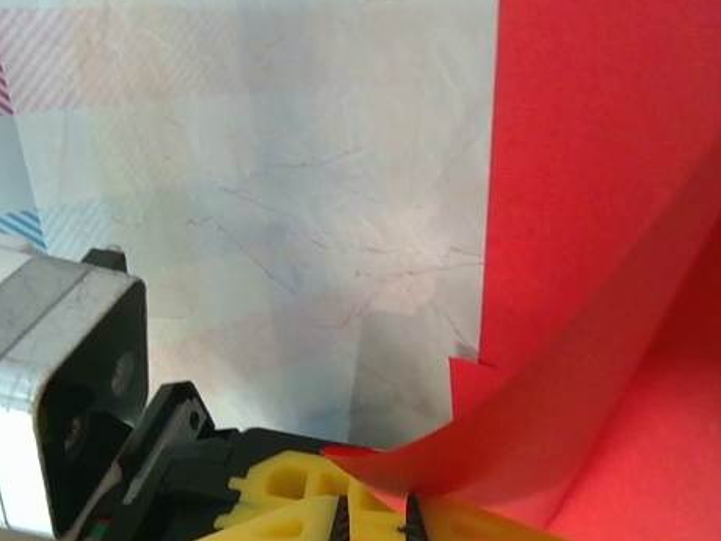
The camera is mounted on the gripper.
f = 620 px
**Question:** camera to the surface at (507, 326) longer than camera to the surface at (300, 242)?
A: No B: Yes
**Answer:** A

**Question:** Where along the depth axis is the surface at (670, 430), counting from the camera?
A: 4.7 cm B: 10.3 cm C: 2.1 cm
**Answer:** B

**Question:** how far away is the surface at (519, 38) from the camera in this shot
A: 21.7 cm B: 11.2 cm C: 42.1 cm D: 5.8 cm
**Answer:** B

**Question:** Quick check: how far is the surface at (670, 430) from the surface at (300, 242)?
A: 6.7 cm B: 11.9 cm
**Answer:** B

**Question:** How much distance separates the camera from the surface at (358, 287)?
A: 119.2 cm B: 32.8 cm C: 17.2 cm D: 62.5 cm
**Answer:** C

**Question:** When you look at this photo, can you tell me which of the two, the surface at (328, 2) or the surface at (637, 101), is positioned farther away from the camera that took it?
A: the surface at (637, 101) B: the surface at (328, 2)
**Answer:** B

